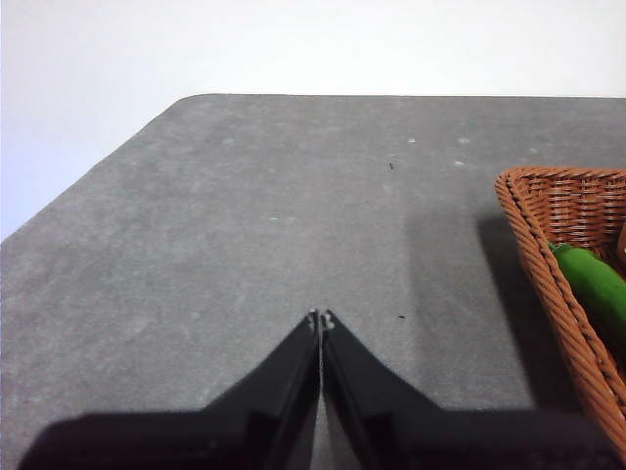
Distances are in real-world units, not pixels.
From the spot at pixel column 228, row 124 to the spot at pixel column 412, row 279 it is 41 cm.
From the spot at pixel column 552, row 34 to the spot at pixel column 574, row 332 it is 62 cm.
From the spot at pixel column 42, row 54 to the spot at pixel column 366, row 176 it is 60 cm.
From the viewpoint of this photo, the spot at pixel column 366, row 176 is 48 cm away.
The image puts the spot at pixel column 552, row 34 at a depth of 67 cm.
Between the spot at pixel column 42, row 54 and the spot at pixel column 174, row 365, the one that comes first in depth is the spot at pixel column 174, row 365.
